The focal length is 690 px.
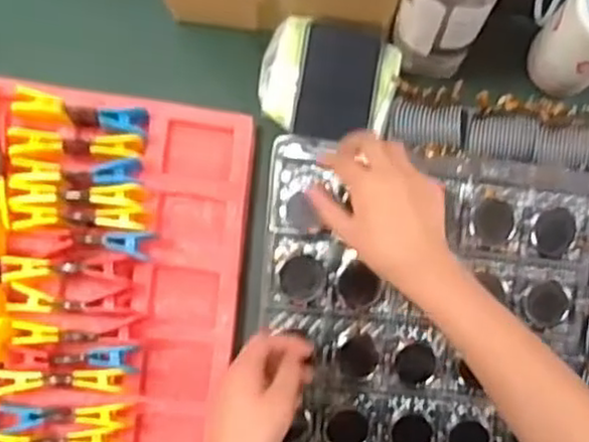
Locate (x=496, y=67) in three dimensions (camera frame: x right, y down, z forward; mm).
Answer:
(224, -166, 772)

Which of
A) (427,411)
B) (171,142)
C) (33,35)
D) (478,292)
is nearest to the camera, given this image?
(478,292)

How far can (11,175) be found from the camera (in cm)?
67.8

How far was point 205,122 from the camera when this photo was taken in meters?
0.719

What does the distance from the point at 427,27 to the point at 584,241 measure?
23.7 cm

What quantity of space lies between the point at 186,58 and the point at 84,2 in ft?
0.384

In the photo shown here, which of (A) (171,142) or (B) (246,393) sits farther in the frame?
(A) (171,142)

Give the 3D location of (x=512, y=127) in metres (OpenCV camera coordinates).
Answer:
(0.215, -0.092, 0.678)

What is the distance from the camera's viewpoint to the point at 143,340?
69.0 cm

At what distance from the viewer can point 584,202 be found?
24.66 inches

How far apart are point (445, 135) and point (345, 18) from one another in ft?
0.464

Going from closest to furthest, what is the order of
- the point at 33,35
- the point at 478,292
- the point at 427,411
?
the point at 478,292 < the point at 427,411 < the point at 33,35

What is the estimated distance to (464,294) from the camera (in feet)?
1.641

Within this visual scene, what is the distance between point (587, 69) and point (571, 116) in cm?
4.5

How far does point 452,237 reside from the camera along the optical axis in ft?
2.075

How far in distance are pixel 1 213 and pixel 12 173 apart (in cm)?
3.7

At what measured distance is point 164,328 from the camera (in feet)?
2.270

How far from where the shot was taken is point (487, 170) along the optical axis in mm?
628

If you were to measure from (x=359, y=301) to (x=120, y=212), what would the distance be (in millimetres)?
231

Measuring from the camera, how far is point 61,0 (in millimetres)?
862

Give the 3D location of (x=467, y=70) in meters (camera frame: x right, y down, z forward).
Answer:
(0.197, -0.166, 0.792)

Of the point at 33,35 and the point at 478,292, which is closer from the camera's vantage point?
the point at 478,292
